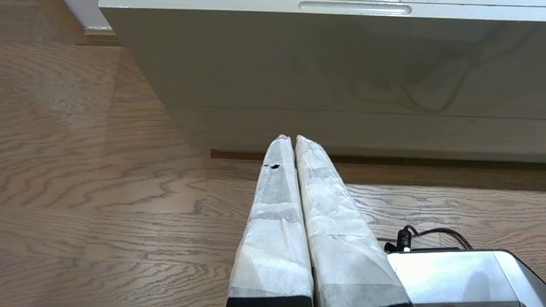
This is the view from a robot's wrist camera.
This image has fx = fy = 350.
Looking at pixel (50, 292) and pixel (408, 98), the camera sits closer to pixel (408, 98).
Looking at pixel (0, 303) and pixel (258, 14), what sits nearer the lens is pixel (258, 14).
In this image, the depth of pixel (256, 99) is roughly fifty-nine centimetres.
